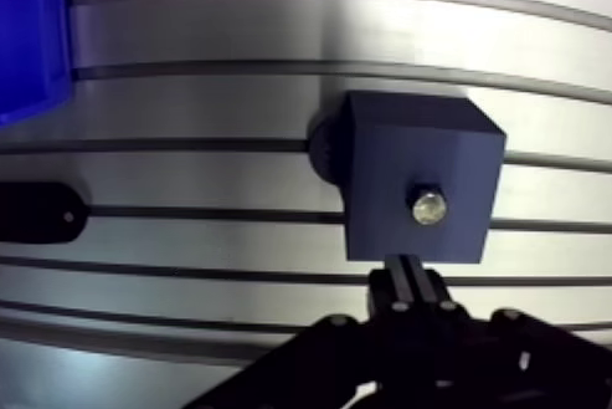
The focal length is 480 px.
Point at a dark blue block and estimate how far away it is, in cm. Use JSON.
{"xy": [428, 143], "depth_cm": 21.9}
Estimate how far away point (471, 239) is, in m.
0.243
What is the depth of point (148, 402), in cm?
40.0
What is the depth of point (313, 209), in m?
0.316
